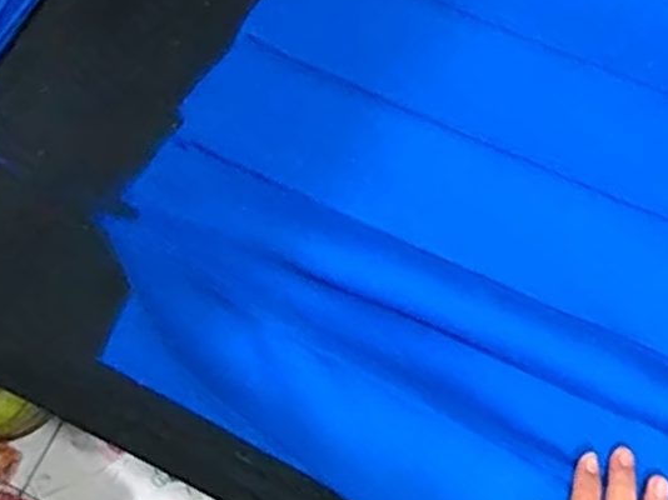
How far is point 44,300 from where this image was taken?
1.226 metres

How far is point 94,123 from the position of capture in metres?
1.135

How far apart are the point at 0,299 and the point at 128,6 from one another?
1.551ft

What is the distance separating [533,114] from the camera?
0.619 meters

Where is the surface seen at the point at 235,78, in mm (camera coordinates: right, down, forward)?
(-74, -132, 605)

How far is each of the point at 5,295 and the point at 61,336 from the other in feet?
0.359

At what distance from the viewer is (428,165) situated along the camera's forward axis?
61.7 centimetres

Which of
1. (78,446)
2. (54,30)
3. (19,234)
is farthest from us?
(78,446)

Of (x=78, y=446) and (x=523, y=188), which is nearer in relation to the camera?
(x=523, y=188)

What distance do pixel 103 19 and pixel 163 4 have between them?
0.082 metres

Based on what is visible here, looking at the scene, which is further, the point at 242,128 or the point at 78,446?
the point at 78,446

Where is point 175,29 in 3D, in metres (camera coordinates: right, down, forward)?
(-0.217, -0.306, 1.102)

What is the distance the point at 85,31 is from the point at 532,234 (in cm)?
70.3

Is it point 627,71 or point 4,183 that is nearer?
point 627,71

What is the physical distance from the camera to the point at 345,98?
2.010 ft

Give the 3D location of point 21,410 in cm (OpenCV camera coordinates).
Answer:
(-47.6, 24.6, 125.2)

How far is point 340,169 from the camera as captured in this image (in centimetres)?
62.1

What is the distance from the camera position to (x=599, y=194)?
595 mm

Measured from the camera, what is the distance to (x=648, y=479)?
53.2 centimetres

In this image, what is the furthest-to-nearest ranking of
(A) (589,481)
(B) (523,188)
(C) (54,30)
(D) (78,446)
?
(D) (78,446)
(C) (54,30)
(B) (523,188)
(A) (589,481)

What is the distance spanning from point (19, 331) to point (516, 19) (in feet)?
3.001

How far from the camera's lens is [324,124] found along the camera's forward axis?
0.615m

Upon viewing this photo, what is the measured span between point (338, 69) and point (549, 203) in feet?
0.639
